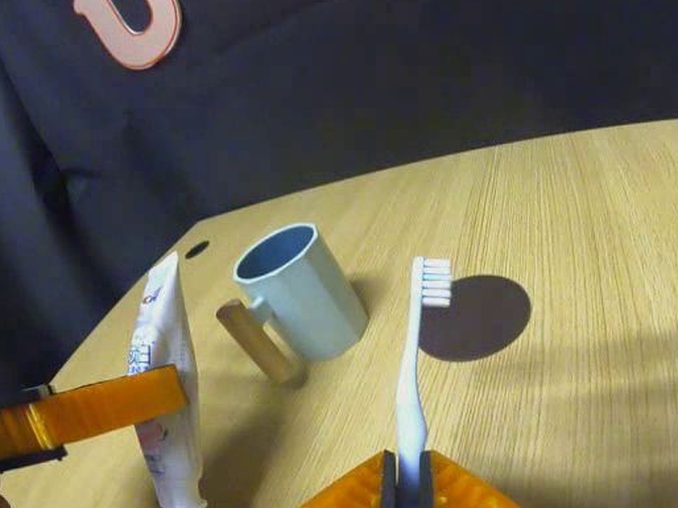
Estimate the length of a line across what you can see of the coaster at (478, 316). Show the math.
Actual size ≈ 7.7 cm
Edges: (422, 318), (529, 318)
Size in pixels = 529 - 422 = 107 px
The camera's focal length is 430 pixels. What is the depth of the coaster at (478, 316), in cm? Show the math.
Depth = focal length × actual size / size in pixels = 430 × 7.7 / 107 = 30.9 cm
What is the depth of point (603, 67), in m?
0.390
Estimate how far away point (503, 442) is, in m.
0.205
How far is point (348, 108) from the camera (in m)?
0.530
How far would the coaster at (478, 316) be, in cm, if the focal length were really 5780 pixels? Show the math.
Depth = focal length × actual size / size in pixels = 5780 × 7.7 / 107 = 415.9 cm
